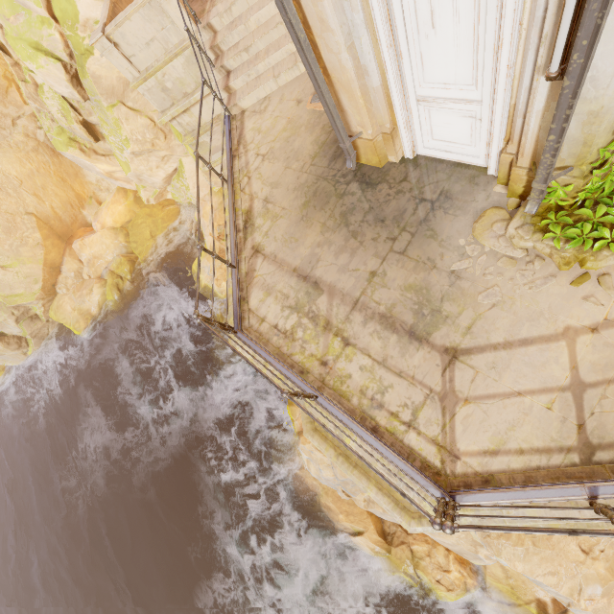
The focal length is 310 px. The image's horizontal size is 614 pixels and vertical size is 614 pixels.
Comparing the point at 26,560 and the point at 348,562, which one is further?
the point at 26,560

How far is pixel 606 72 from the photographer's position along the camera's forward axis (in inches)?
95.2

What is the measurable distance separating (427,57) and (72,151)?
21.9 meters

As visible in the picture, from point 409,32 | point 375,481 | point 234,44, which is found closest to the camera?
point 409,32

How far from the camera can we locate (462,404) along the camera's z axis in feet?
12.1

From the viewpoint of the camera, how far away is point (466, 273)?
163 inches

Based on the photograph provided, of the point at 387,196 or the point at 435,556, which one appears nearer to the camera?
the point at 387,196

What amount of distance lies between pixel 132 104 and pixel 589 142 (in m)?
18.1

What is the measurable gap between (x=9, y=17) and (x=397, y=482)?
21139 mm

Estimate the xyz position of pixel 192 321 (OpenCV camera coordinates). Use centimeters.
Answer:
(-704, 91, 1886)

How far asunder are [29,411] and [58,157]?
1890 cm

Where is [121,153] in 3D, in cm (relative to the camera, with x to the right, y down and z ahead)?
(-1038, -861, 1717)

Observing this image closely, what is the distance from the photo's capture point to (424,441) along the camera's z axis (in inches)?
148

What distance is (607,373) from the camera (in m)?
3.21

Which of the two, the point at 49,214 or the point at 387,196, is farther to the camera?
the point at 49,214

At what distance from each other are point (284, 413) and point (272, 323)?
10.2m

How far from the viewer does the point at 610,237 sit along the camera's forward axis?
343 centimetres

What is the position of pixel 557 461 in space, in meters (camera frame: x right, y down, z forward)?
(2.59, 1.60, 3.17)

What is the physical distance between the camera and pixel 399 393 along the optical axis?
404cm

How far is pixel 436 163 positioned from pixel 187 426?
16.9 meters

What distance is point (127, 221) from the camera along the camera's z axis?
2141 cm

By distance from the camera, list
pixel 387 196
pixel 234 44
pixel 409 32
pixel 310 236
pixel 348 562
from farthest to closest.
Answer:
pixel 348 562 → pixel 234 44 → pixel 310 236 → pixel 387 196 → pixel 409 32

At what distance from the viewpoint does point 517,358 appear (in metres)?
3.60
